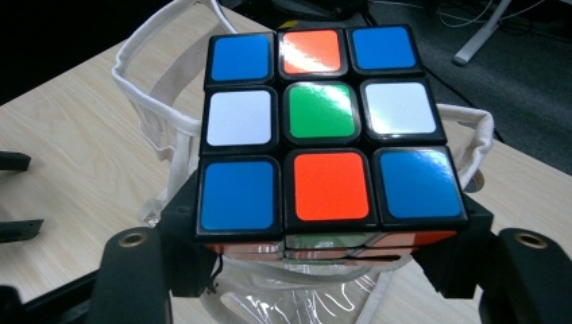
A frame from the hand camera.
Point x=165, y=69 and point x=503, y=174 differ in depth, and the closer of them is point x=503, y=174.
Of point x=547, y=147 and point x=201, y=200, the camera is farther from point x=547, y=147.
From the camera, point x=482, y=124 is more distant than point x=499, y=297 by 76 millimetres.
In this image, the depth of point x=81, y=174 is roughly 349 millimetres.
